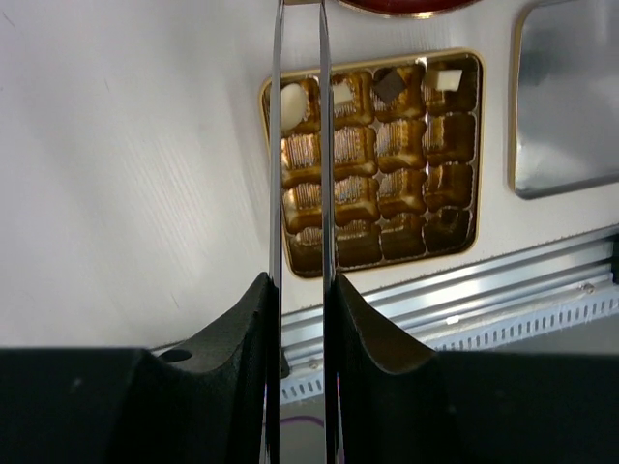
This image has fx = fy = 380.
Point (25,31) has a depth from the camera of 30.2 cm.
Point (129,16) lies at a distance from point (25,31) of about 8.2 cm.
The depth of point (129,16) is 30.5 cm.
The camera sees point (111,227) at a depth of 37.4 cm.
